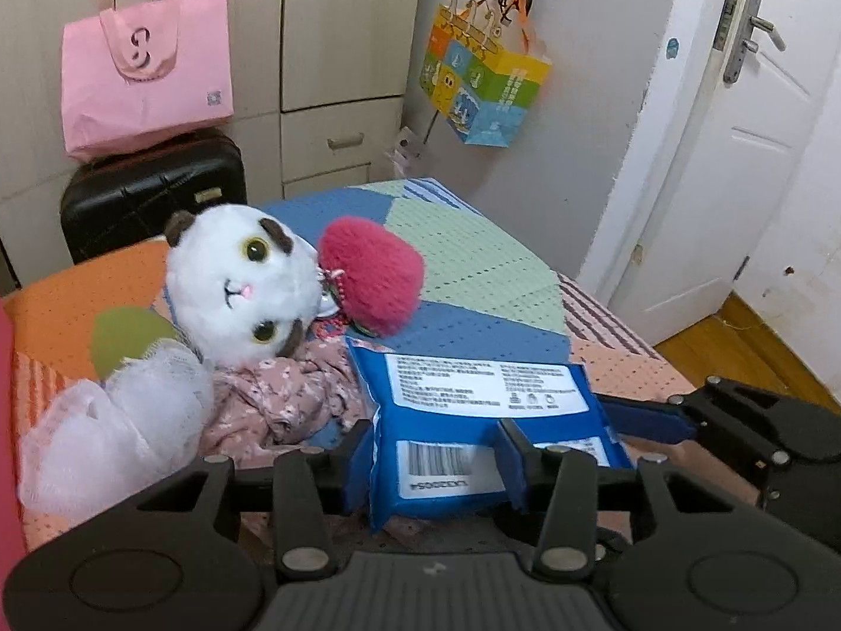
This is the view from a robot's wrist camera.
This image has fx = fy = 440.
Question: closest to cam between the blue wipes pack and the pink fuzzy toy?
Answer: The blue wipes pack.

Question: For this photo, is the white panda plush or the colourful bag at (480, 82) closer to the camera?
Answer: The white panda plush.

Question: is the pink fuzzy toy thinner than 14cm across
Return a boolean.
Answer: True

